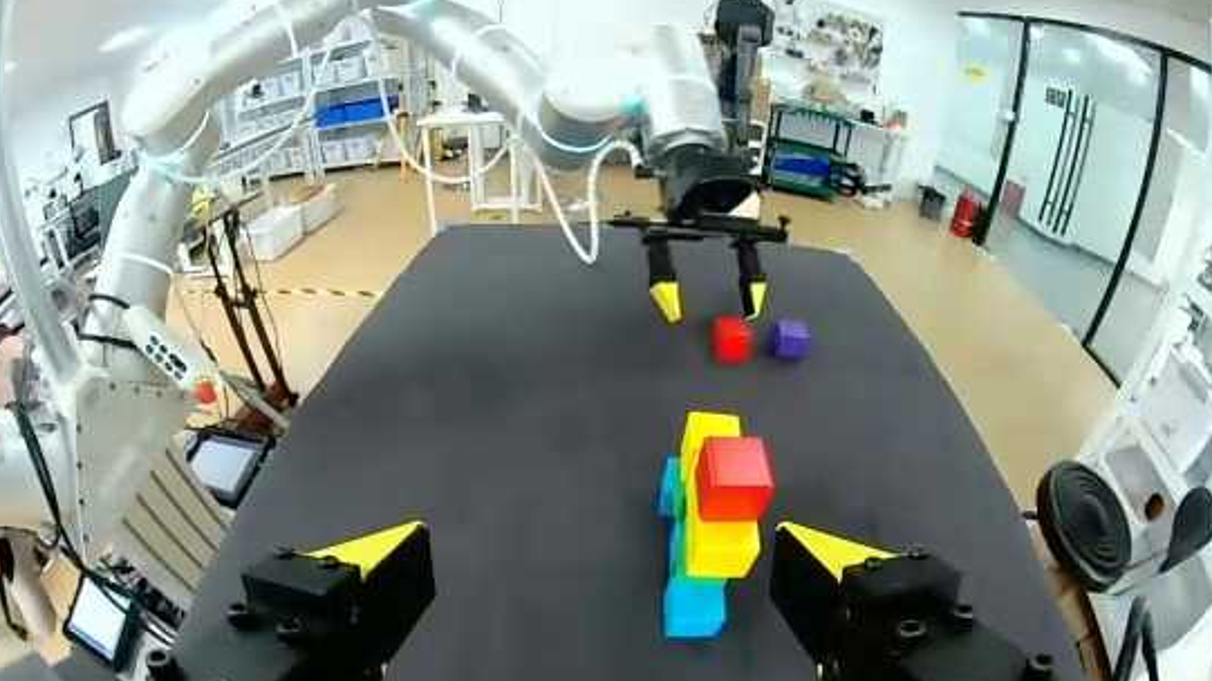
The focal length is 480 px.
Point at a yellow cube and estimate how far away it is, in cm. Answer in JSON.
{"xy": [722, 549], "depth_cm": 20.8}
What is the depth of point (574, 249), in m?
0.65
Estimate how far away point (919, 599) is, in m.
0.06
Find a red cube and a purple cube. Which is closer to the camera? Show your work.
Red cube: pixel (731, 471), depth ≈ 20.6 cm
Purple cube: pixel (791, 334), depth ≈ 46.8 cm
Comparison: 20.6 < 46.8
Closer: red cube
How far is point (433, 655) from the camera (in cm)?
22.4
